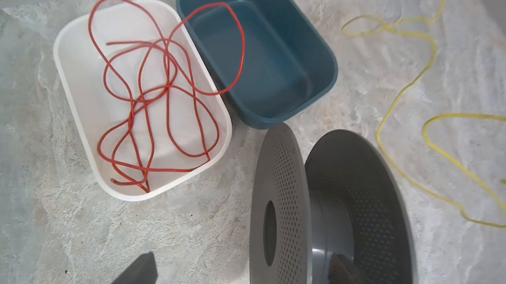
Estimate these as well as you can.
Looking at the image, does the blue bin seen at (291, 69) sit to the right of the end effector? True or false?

True.

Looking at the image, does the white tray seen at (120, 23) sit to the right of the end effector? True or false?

False.

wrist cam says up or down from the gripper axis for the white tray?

Up.

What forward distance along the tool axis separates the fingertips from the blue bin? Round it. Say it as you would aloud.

Thirty-four centimetres.

